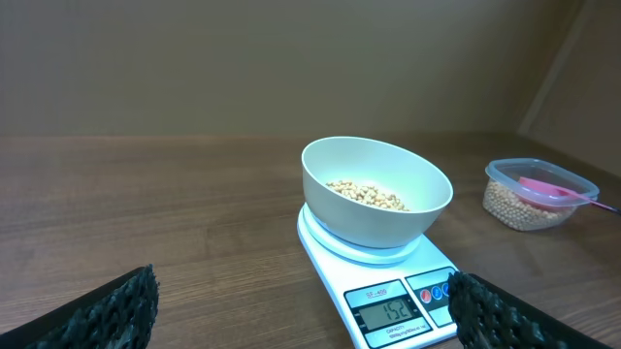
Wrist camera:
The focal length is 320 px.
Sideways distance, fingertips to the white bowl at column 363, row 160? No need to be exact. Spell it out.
right by seven centimetres
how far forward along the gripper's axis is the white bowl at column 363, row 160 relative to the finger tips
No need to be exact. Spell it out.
thirty-two centimetres
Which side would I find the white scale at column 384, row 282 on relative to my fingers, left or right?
right
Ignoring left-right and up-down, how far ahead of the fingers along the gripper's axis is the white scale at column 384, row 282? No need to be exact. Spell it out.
sixteen centimetres
